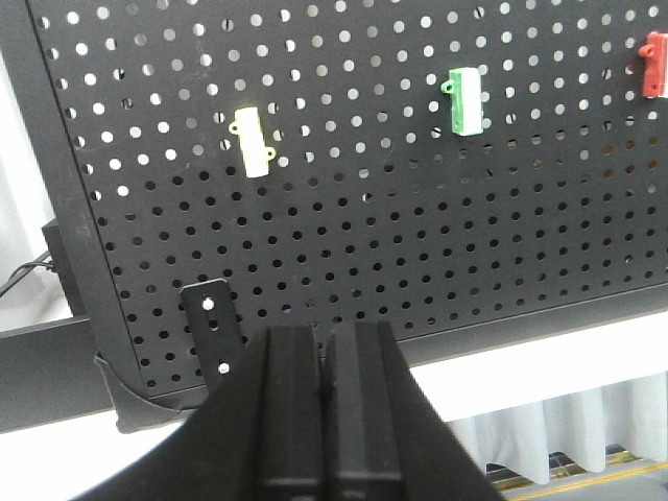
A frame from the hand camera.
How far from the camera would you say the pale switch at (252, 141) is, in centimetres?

30.0

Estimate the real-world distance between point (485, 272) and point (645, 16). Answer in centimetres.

18.9

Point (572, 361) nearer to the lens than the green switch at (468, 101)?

no

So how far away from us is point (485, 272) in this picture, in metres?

0.354

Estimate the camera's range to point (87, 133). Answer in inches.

11.8

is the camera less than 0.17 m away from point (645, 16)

no

